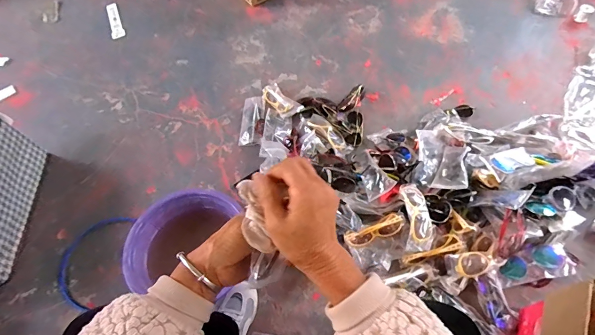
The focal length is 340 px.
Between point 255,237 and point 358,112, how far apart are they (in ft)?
2.740

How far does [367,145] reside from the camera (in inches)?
40.20

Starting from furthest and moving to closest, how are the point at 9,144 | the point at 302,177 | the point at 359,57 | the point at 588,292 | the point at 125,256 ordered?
the point at 359,57
the point at 9,144
the point at 125,256
the point at 588,292
the point at 302,177

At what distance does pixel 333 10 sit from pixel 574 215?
3.647ft

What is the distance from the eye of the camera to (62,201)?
98.5 centimetres

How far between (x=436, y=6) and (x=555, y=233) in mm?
999

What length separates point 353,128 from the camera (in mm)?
1055

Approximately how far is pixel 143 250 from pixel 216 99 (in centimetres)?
56.8

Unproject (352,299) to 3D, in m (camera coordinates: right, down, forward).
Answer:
(0.051, 0.121, 0.304)

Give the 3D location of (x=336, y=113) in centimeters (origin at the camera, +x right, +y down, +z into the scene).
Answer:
(12.6, -17.2, 108.6)

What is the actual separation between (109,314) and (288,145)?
73.6 cm

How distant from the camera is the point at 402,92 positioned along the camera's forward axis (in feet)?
3.854

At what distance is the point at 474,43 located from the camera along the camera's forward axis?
125.6 centimetres

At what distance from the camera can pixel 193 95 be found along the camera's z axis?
1.189 meters

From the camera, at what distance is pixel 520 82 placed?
1.131 metres

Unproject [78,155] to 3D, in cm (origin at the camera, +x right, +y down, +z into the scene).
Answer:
(-66.1, -3.7, 104.3)

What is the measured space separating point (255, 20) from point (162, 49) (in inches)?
15.44

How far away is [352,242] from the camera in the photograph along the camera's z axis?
32.47 inches

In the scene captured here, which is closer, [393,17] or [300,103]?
[300,103]

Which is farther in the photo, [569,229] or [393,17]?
[393,17]

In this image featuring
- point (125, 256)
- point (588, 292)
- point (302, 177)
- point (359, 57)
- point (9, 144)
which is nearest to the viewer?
point (302, 177)

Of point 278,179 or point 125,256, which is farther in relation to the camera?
point 125,256

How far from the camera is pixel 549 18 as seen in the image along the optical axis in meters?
1.272
